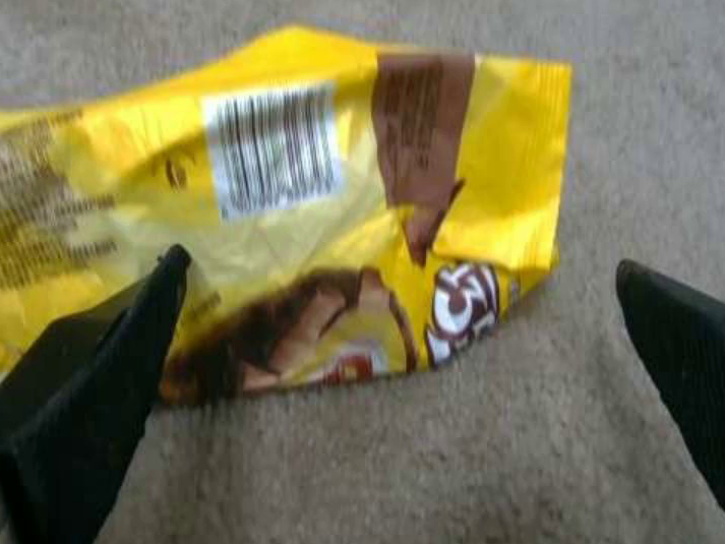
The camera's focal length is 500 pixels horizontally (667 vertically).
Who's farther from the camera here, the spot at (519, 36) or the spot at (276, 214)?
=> spot at (519, 36)
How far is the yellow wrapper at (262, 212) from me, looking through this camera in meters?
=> 0.128
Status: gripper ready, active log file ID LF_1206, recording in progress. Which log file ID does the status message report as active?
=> LF_1206
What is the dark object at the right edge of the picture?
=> A black gripper finger
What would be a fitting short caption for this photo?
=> Crumpled snack wrapper between gripper fingers
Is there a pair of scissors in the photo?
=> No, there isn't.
